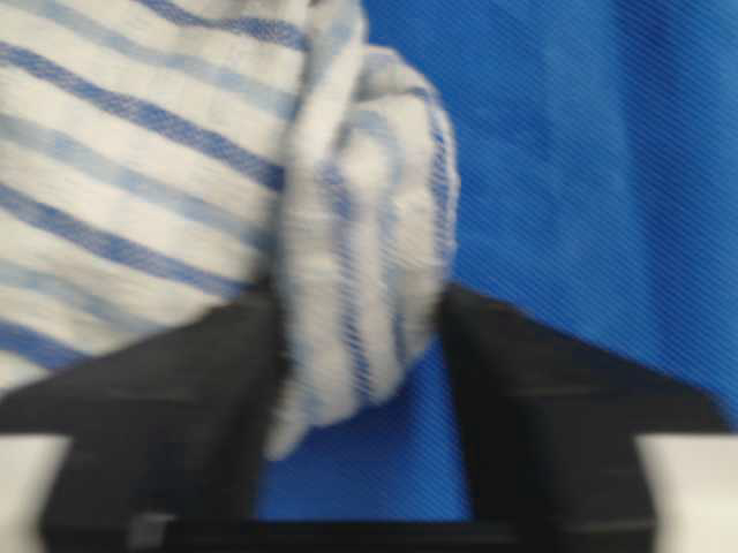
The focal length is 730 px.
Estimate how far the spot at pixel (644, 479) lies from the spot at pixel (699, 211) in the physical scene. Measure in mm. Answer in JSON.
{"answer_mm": 109}

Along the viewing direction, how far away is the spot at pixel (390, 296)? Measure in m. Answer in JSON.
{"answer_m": 0.146}

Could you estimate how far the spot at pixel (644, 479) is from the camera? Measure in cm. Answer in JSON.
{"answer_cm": 8.8}

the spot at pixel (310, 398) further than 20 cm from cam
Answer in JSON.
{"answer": false}

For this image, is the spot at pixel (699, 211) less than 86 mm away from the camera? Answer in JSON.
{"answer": false}

